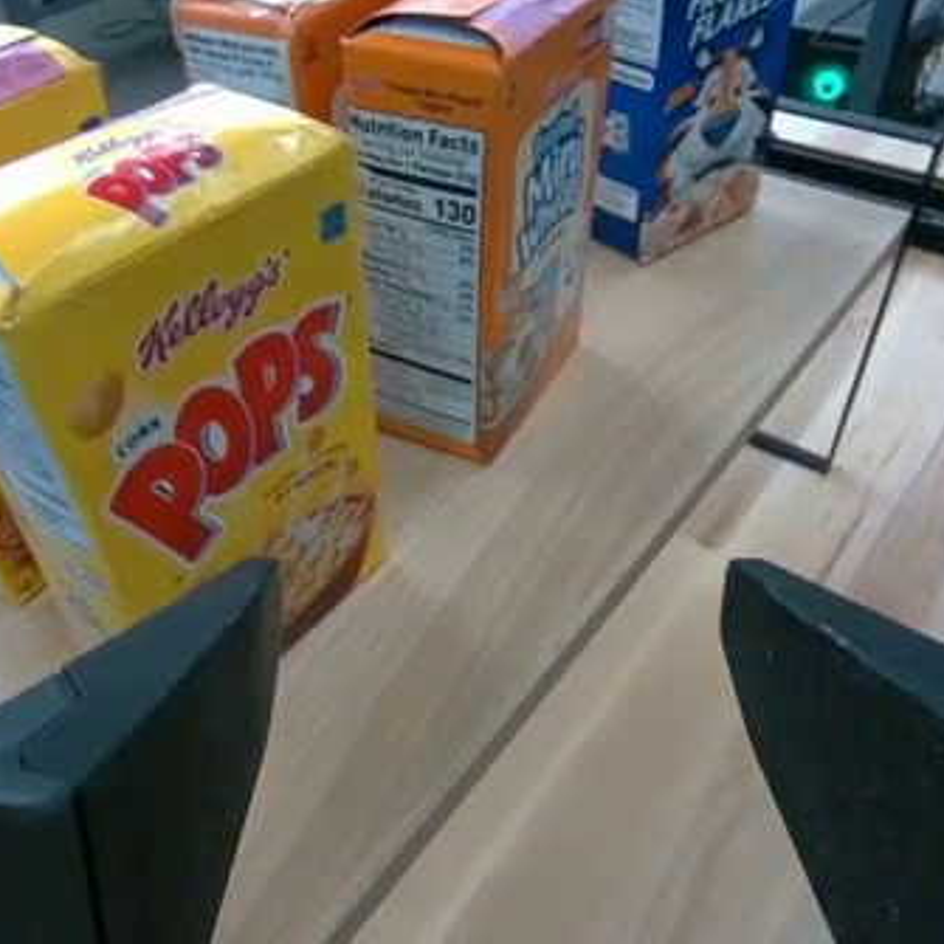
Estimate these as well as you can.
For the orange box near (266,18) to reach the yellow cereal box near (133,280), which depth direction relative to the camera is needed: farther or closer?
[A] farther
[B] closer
B
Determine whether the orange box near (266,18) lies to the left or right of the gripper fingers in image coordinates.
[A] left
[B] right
A
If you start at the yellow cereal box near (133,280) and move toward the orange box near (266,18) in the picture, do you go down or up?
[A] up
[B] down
A
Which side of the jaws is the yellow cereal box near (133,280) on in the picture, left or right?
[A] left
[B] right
A
